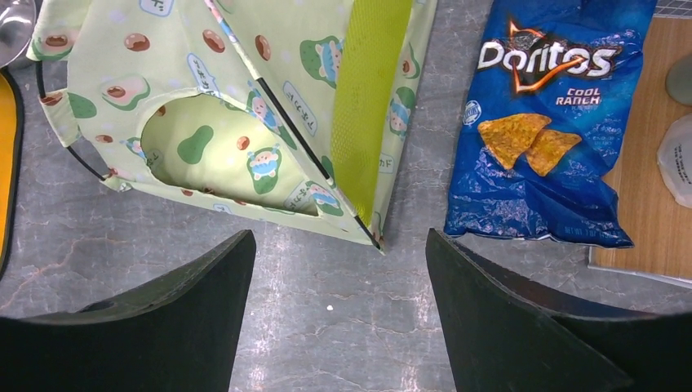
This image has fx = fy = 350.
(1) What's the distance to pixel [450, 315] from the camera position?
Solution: Close to 115 mm.
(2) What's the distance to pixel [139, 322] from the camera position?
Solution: Close to 65 mm.
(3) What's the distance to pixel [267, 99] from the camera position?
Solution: Close to 253 mm.
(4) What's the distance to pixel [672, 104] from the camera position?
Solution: Close to 387 mm.
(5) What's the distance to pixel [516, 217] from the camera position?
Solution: Close to 371 mm.
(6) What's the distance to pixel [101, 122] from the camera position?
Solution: Close to 324 mm.
